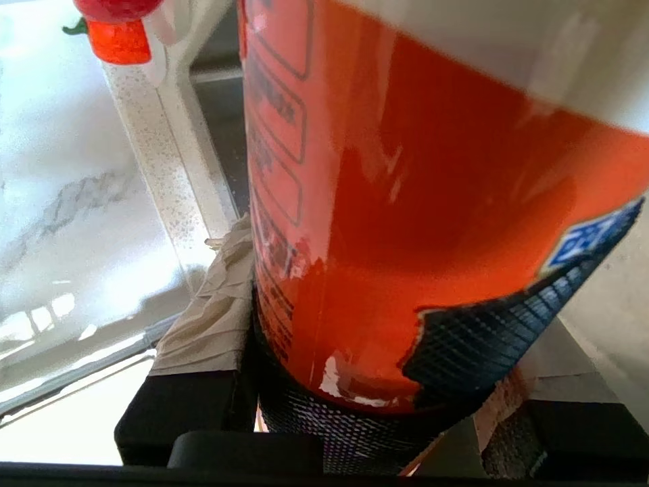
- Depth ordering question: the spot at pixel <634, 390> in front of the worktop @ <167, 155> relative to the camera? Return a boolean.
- True
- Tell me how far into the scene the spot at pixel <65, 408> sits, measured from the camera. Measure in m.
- 0.471 m.
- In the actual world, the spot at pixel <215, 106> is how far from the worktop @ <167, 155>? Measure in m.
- 0.106 m.
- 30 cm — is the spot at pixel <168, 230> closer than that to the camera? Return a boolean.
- False
